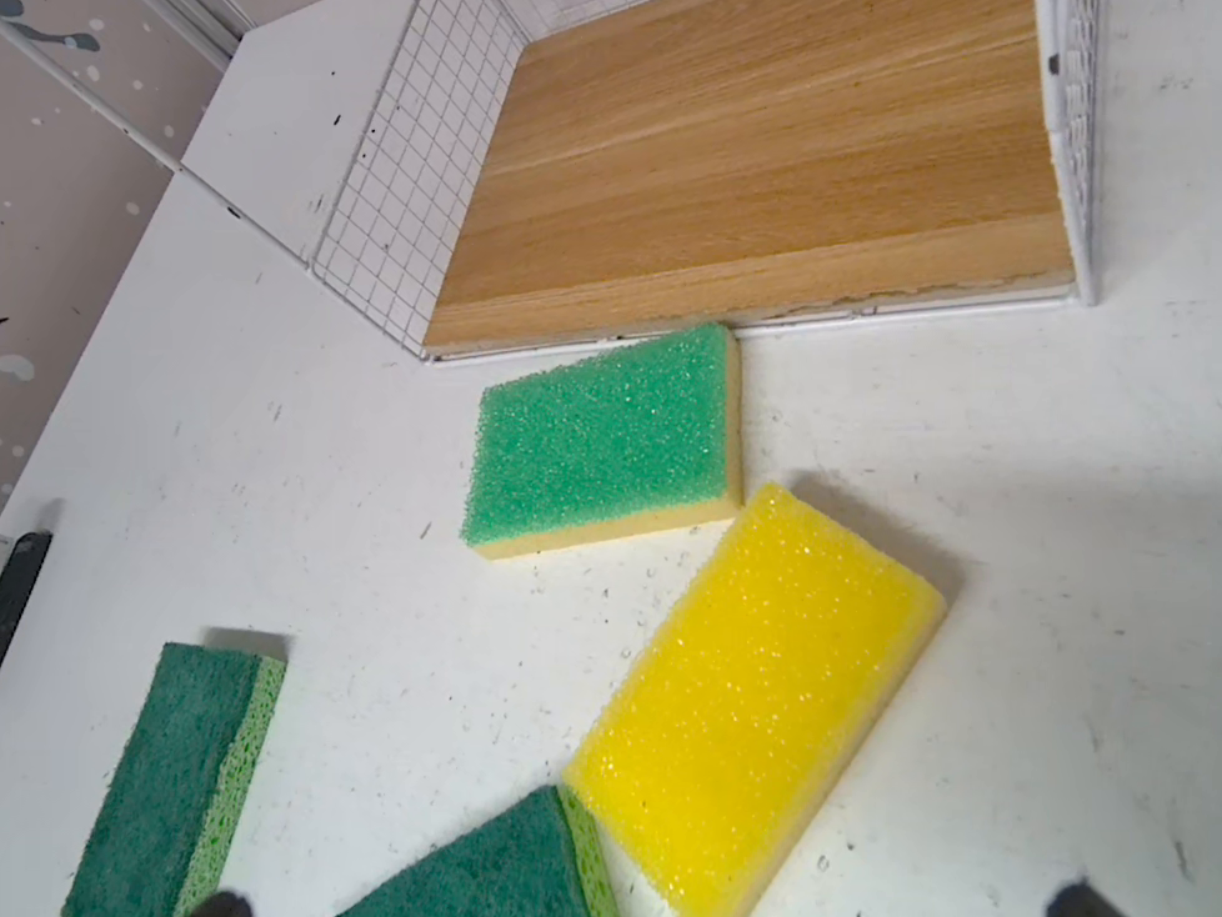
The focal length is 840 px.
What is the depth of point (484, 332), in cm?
39.8
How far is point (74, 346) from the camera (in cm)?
71.5
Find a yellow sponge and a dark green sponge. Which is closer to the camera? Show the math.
Yellow sponge: at (781, 655), depth ≈ 25.6 cm
Dark green sponge: at (165, 826), depth ≈ 36.0 cm
Compare the depths: 25.6 < 36.0
Closer to the camera: yellow sponge
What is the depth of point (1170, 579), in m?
0.230
